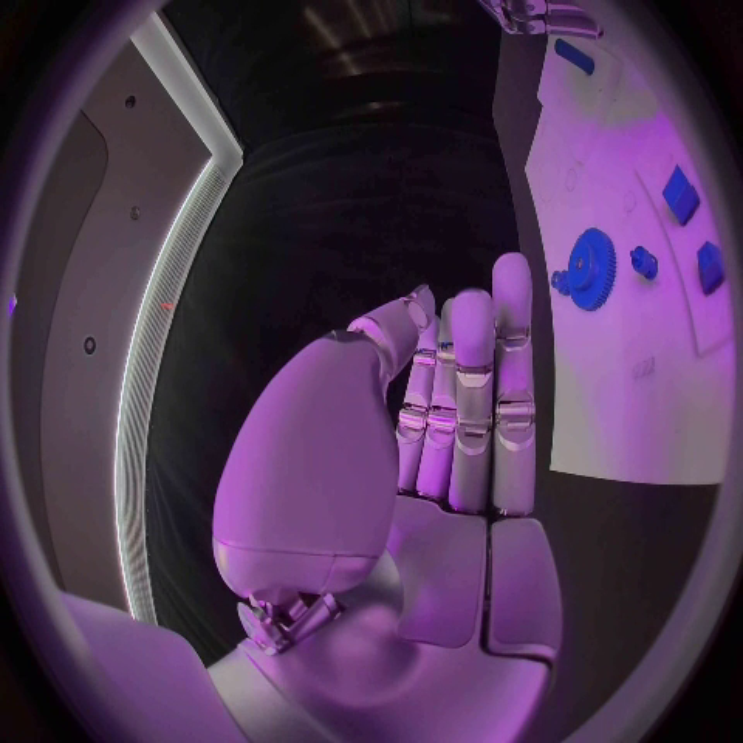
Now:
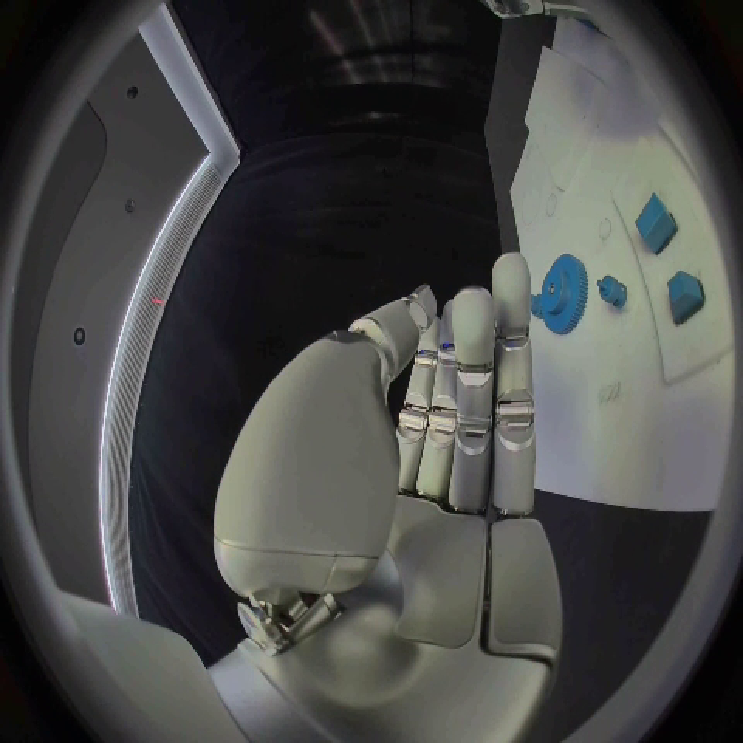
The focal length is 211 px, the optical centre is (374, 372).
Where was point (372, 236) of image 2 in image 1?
[381, 225]
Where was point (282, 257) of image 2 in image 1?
[290, 252]
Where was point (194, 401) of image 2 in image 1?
[206, 402]
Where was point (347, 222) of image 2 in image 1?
[355, 213]
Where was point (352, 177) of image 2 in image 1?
[357, 168]
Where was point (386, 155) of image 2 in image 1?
[391, 144]
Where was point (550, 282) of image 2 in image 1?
[577, 257]
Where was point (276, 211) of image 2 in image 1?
[282, 207]
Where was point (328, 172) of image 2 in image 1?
[333, 165]
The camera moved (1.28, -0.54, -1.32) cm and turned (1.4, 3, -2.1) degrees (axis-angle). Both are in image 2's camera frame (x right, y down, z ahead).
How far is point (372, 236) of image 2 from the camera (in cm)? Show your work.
Match in image 1: (381, 225)
Lens distortion: too large to triangulate
Estimated depth ≈ 76.2 cm
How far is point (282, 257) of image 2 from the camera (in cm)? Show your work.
Match in image 1: (290, 252)
Lens distortion: too large to triangulate
Estimated depth ≈ 81.3 cm
